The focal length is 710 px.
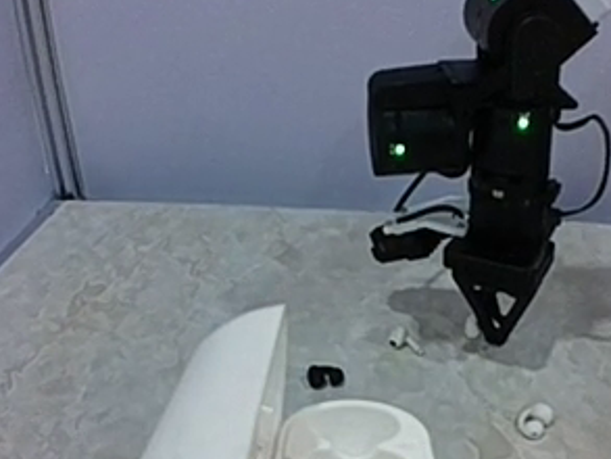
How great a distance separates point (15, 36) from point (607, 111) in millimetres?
691

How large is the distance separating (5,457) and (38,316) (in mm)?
184

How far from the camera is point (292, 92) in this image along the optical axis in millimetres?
795

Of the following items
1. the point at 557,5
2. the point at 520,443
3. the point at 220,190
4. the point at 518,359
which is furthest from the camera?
the point at 220,190

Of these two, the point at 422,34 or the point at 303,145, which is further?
the point at 303,145

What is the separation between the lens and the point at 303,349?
1.868 ft

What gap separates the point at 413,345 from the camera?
1.846ft

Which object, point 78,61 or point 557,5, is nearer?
point 557,5

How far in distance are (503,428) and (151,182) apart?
1.893 ft

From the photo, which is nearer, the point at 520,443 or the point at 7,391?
the point at 520,443

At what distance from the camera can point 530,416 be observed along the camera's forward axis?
0.477 metres

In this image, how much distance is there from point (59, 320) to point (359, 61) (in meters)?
0.411

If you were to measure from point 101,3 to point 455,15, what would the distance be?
409 mm

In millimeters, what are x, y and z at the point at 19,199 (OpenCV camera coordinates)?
(-350, -40, 824)

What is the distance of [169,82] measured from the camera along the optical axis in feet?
2.701

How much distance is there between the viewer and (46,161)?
88.2 centimetres

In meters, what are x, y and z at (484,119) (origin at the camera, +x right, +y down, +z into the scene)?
(0.118, -0.073, 0.455)

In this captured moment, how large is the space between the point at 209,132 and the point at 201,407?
0.780 metres

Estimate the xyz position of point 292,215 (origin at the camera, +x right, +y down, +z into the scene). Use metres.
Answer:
(-0.014, -0.015, 0.772)

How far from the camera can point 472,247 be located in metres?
0.494

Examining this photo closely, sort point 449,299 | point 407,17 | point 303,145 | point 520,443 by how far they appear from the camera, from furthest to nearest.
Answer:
1. point 303,145
2. point 407,17
3. point 449,299
4. point 520,443

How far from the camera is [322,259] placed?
69.1 centimetres

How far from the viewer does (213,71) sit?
31.67 inches
